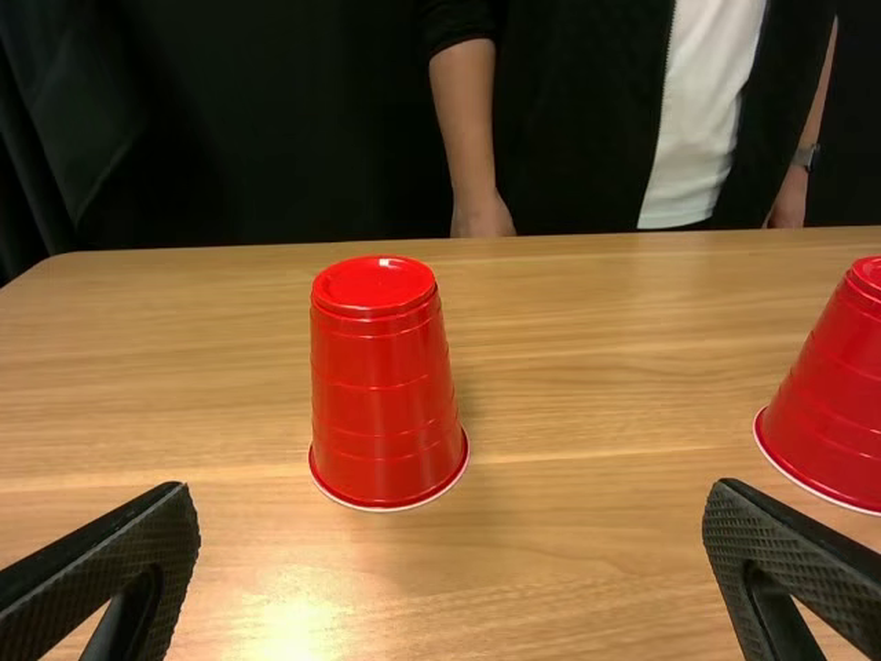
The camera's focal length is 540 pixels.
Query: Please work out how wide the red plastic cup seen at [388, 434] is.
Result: Roughly 7.3 centimeters.
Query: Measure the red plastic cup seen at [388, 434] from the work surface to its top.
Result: Roughly 11.3 centimeters.
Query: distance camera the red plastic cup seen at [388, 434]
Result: Roughly 26.9 centimeters.
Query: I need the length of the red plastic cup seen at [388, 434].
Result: Roughly 13.3 centimeters.
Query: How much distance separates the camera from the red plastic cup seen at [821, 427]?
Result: Roughly 28.5 centimeters.
